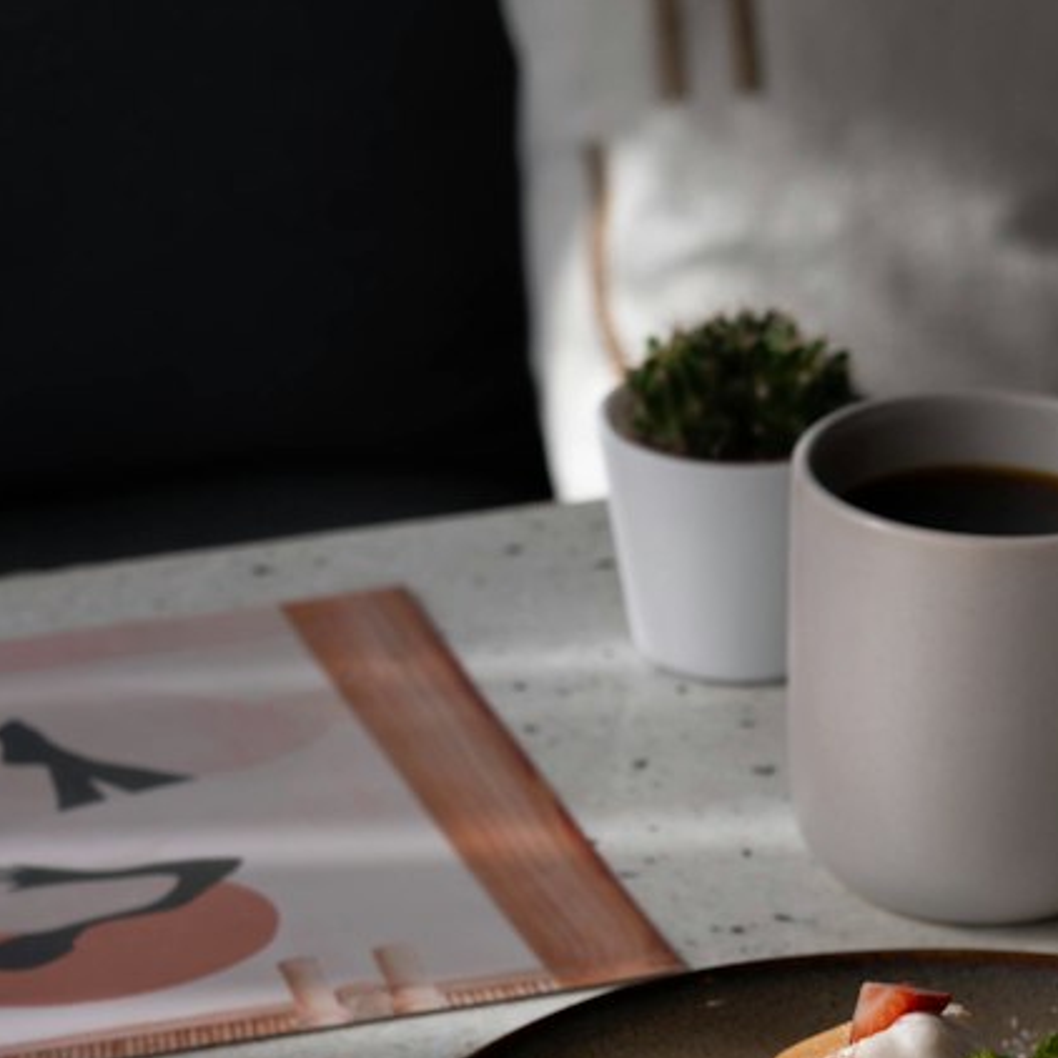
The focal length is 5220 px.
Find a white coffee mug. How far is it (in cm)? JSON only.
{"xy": [1011, 648], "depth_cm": 112.9}
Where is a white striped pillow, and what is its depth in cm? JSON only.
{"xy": [1001, 8], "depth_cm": 173.3}
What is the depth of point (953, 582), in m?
1.12
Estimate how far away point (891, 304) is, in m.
1.72
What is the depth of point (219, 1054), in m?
1.11
